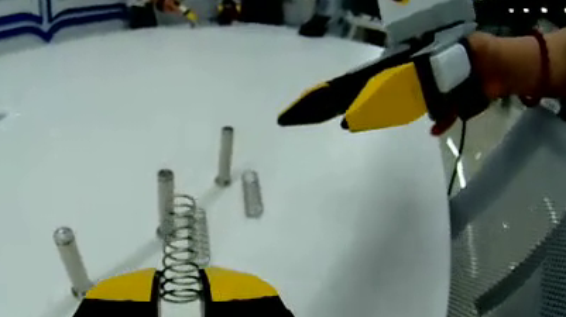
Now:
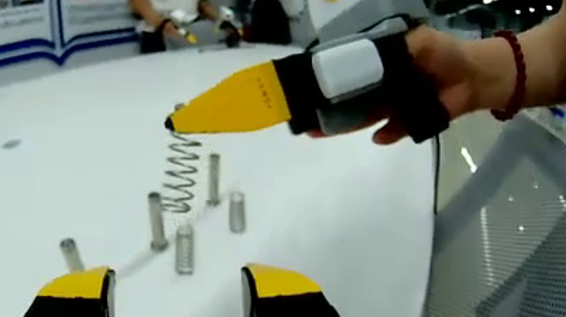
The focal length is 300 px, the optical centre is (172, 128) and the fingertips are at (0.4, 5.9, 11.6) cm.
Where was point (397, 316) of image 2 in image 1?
[427, 306]
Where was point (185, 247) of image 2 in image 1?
[199, 233]
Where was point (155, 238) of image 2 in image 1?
[163, 223]
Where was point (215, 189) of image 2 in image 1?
[227, 166]
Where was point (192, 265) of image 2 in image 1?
[208, 254]
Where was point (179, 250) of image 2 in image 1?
[193, 237]
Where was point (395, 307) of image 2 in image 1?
[422, 294]
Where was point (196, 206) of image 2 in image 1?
[206, 186]
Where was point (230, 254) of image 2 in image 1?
[247, 241]
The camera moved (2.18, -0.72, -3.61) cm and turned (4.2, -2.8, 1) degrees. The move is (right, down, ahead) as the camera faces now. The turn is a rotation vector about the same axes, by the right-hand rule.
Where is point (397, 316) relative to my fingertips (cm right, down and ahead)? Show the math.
Same point in image 1: (427, 306)
Lens distortion: too large to triangulate
Estimated depth ≈ 14.7 cm
Right of the camera ≈ 17.4 cm
Down from the camera ≈ 14.6 cm
From the fingertips = (right, down, depth) - fingertips = (17.4, 14.6, 14.7) - (0.4, 5.9, 11.6) = (17.0, 8.7, 3.1) cm
Would the fingertips close on that exact spot? no
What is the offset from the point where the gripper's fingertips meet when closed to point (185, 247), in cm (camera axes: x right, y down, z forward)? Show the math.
Same point in image 1: (199, 233)
Lens distortion: small
With the camera's turn undone = (199, 233) rotated by (-4.2, 2.8, -1) degrees = (217, 258)
Parallax in x = 217 - 185 = 32 px
Pixels from centre = 217 - 172 = 45 px
Depth = (focal length · move right - pixels from centre · move ahead) / parallax = (300 · 2.18 - 45 · (-3.61)) / 32 = (654 - (-162.45)) / 32 = 816.45 / 32 = 25.5 cm
Right of the camera ≈ 1.2 cm
Down from the camera ≈ 10.7 cm
From the fingertips = (right, down, depth) - fingertips = (1.2, 10.7, 25.5) - (0.4, 5.9, 11.6) = (0.8, 4.8, 13.9) cm
Would the fingertips close on that exact spot? no
